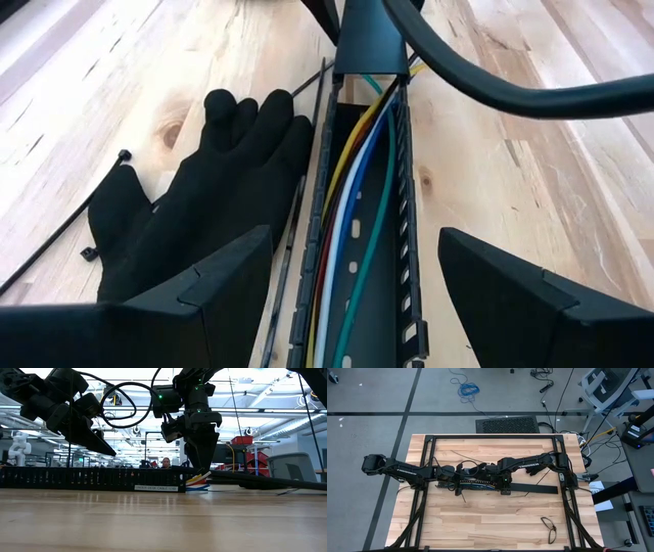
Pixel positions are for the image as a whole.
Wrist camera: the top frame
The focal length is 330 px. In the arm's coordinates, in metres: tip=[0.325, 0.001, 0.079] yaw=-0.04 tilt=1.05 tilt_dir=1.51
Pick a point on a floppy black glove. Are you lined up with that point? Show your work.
Floppy black glove: pixel (194, 214)
Where the gripper would land, going straight down: (347, 317)
Gap right in the image ≈ -0.083 m
Gap up in the image ≈ 0.052 m
Image right, in the arm's axes = (cos(yaw), sin(yaw)) = (cos(-0.04), sin(-0.04)) = (0.999, -0.040)
Image up, in the arm's axes = (-sin(yaw), cos(yaw)) = (0.040, 0.999)
Move = gap right × image right + gap up × image up = -0.083 × (0.999, -0.040) + 0.052 × (0.040, 0.999) = (-0.081, 0.055) m
Goal = tip + move = (0.325, 0.001) + (-0.081, 0.055) = (0.244, 0.056) m
Length of the move = √((-0.081)² + 0.055²) = 0.098 m
Lined up (within 0.02 m)? 0.098 ≥ 0.02, so no
